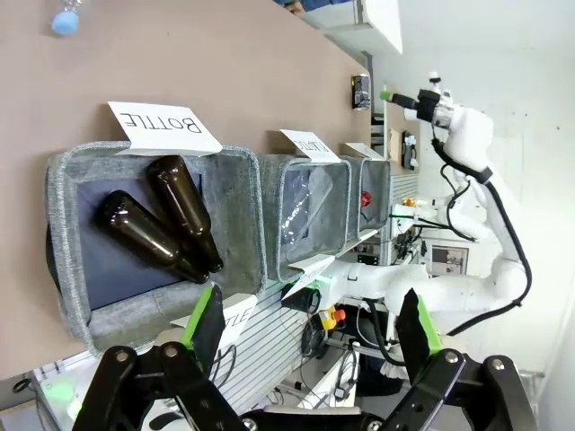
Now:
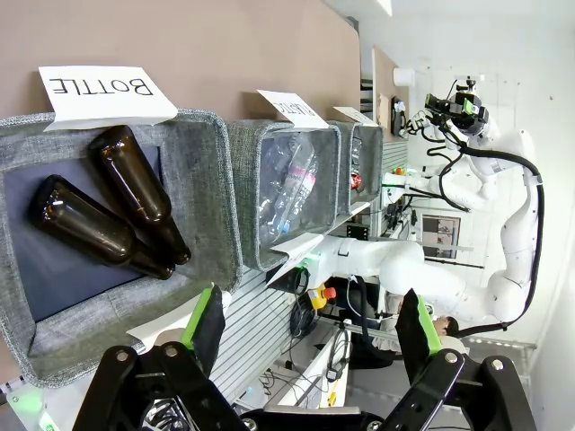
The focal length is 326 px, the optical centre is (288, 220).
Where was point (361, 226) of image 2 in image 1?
[372, 255]
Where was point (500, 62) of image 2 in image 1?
[509, 94]
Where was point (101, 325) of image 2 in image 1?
[145, 318]
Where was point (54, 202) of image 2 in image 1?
[120, 212]
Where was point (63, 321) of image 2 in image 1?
[114, 311]
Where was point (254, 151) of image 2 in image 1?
[278, 181]
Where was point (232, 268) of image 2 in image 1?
[258, 276]
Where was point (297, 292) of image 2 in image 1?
[309, 311]
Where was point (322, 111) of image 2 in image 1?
[336, 147]
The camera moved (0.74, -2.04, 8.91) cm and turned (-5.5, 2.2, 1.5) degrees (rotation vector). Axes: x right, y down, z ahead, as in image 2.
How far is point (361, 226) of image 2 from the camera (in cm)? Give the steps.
Match in image 1: (372, 255)
Lens distortion: small
Without the rotation = (372, 255) rotated by (5.5, -2.2, -1.5) degrees = (359, 221)
Shift in y = 221 - 226 = -5 px, too small to triangulate
Depth ≈ 220.8 cm
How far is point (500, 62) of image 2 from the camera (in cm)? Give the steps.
Match in image 1: (509, 94)
Lens distortion: too large to triangulate
Depth ≈ 259.5 cm
